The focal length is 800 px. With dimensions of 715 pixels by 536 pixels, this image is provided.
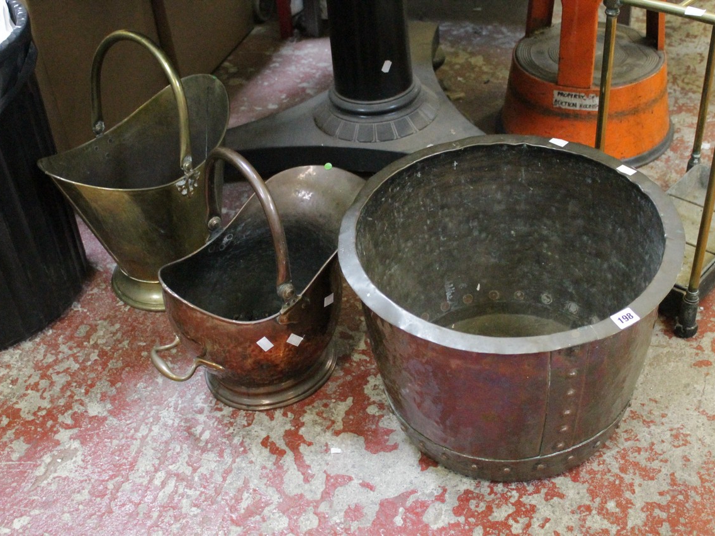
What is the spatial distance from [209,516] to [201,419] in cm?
28

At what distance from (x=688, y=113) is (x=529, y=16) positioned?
26.9 inches

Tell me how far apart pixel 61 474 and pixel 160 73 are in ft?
5.72

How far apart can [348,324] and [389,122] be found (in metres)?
0.74

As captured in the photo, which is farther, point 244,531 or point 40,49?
point 40,49

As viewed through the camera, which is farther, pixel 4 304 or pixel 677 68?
pixel 677 68

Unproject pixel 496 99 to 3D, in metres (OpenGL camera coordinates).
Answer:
(0.55, 0.66, -3.12)

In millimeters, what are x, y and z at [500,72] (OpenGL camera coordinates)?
(589, 807, -3282)

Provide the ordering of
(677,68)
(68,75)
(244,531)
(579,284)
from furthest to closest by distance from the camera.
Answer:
(677,68) → (68,75) → (579,284) → (244,531)

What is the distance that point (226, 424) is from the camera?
1973 mm

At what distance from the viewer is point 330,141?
2.62 meters

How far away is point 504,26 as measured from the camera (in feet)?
11.9

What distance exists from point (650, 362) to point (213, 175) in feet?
3.99

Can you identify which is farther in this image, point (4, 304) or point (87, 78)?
point (87, 78)

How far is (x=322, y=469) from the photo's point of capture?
6.05ft

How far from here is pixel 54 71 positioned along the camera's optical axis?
8.09 ft

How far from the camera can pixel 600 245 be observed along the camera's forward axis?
1.96 meters

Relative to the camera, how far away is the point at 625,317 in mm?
1427

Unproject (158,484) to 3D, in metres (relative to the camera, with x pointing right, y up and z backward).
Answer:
(-0.46, -0.50, -1.85)

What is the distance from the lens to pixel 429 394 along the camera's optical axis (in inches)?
62.7

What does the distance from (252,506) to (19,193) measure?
1.00 metres

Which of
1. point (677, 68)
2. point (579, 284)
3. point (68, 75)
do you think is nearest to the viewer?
point (579, 284)

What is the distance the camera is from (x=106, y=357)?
7.15 feet
